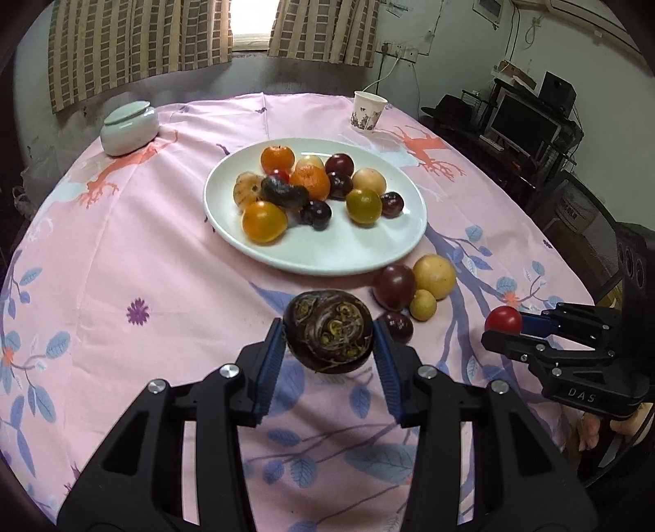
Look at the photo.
What distance is pixel (238,316) from the camera at? A rough figure will do. Write numbers in words. Answer: nineteen centimetres
What distance is pixel (504,354) from the camera at? A rough figure will do. Write numbers in words. Answer: fourteen centimetres
What distance is pixel (452,210) from the camera at? A rough figure will do. Write numbers in words. Answer: thirty-four centimetres
What distance is pixel (308,427) from the camera at? A rough figure will do. Write numbers in words. Answer: fourteen centimetres
What distance is pixel (397,433) from the camera at? A rough figure will do. Write numbers in words. Answer: fourteen centimetres
